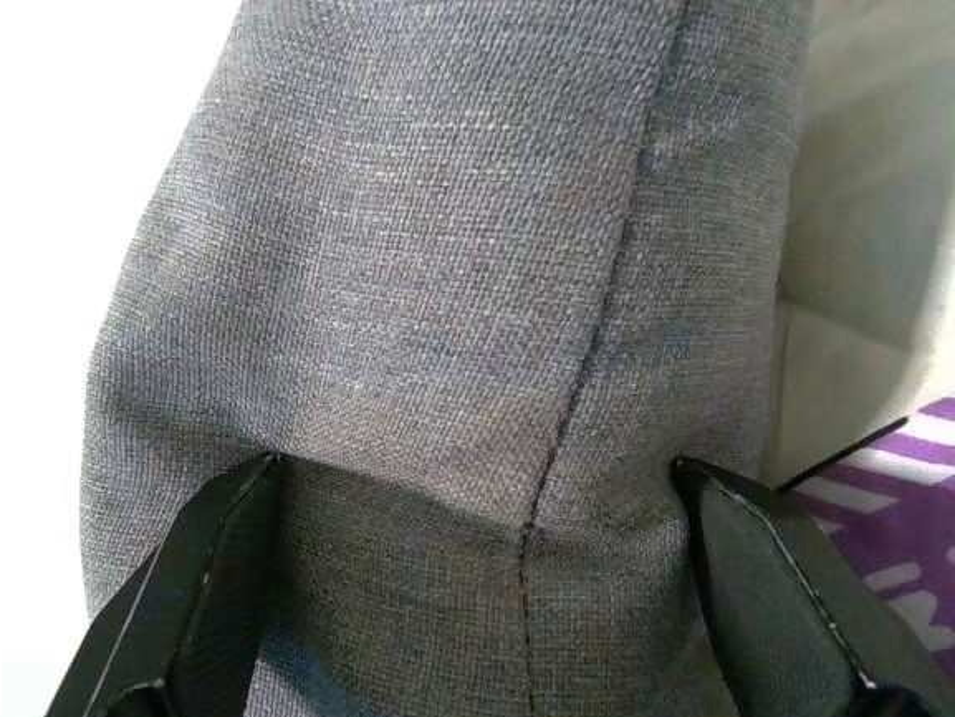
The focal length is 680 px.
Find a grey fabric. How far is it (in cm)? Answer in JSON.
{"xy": [452, 257], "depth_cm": 7.9}
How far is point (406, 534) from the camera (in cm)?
8.9
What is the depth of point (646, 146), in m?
0.07
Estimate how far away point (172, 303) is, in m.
0.09
